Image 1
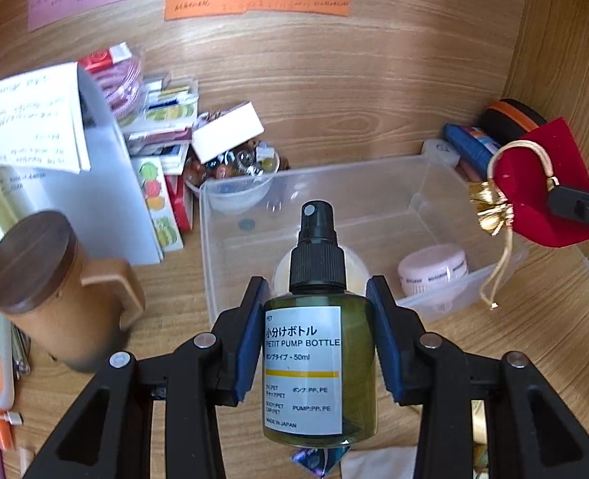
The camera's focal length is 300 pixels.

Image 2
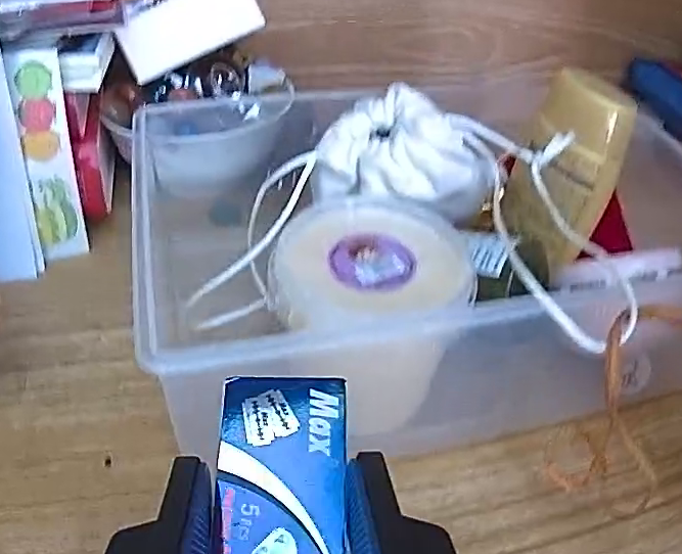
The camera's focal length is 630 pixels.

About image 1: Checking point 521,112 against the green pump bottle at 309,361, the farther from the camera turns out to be point 521,112.
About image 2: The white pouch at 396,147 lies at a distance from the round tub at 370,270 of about 50 mm.
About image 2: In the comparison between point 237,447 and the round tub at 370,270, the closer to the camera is point 237,447.
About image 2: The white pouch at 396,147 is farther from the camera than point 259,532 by 115 mm.
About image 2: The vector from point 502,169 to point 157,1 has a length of 188 mm.
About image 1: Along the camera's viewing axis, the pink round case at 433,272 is 215 mm out.
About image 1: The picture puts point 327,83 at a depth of 319 mm.
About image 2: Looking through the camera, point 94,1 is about 243 mm away.
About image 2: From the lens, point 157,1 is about 288 mm away.
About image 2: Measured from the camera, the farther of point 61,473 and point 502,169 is point 502,169.
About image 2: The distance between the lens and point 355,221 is 222 mm.
